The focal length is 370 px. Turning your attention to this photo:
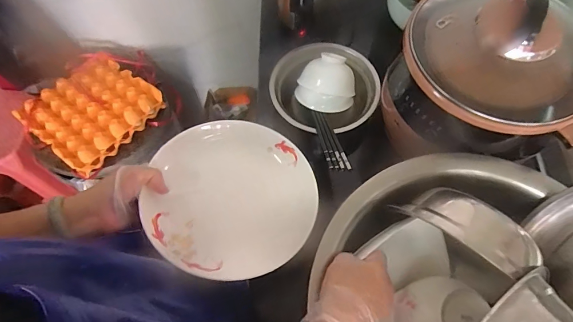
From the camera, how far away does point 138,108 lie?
1027 mm

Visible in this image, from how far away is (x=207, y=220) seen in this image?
0.50m

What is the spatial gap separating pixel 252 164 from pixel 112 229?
202 mm

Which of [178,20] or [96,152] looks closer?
[96,152]

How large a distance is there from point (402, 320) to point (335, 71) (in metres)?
0.43

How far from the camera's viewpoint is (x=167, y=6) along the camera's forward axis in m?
1.03

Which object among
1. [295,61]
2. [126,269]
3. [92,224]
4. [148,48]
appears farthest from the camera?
[148,48]

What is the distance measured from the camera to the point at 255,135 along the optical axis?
21.42 inches

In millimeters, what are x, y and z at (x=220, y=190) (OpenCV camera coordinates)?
(-94, 42, 520)

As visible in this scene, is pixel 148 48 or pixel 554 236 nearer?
pixel 554 236

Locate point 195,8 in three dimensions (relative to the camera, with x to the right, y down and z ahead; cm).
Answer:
(-25.6, -43.1, 103.3)

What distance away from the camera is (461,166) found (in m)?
0.54

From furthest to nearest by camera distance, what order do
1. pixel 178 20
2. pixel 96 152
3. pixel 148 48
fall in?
pixel 148 48 → pixel 178 20 → pixel 96 152

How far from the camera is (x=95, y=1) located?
1.02 m

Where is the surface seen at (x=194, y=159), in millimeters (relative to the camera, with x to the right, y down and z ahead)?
(-132, -3, 522)

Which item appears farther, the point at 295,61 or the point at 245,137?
the point at 295,61

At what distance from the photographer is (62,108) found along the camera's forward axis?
3.515 ft

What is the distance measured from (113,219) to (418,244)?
43.7 cm

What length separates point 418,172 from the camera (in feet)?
1.75

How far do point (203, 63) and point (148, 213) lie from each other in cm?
89.2

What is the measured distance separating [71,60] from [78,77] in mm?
61

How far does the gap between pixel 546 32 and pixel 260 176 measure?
42.3 cm

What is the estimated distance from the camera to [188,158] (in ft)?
1.71
